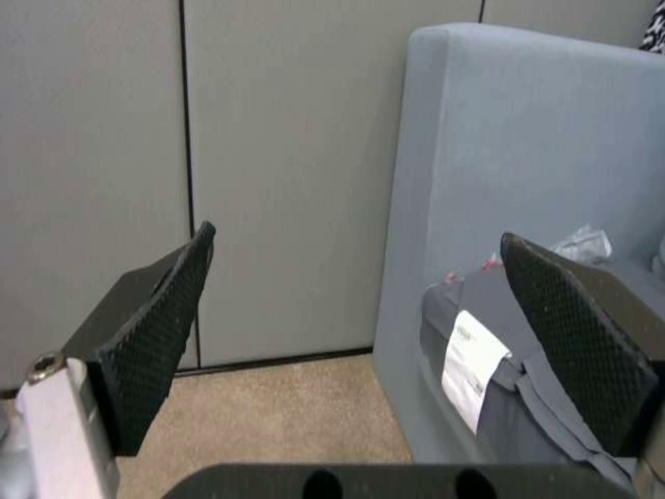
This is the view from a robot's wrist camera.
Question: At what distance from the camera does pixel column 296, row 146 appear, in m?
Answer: 0.641 meters.

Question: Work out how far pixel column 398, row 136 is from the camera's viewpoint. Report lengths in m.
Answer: 0.680 meters.

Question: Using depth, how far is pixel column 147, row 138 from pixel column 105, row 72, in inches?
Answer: 3.6 inches.

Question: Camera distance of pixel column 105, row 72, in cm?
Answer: 53.2 centimeters.

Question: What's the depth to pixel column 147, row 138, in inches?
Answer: 22.5 inches.

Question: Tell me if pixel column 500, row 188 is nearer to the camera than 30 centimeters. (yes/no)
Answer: No.

